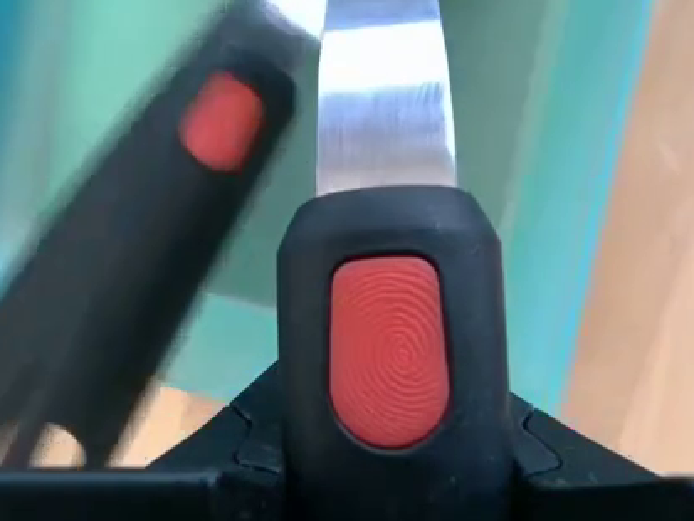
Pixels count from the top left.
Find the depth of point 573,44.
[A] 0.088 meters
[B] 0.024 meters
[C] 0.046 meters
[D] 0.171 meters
[D]

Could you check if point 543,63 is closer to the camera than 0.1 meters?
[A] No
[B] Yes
[A]

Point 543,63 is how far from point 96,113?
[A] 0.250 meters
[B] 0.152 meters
[B]

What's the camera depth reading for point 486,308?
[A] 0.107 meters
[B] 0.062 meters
[B]

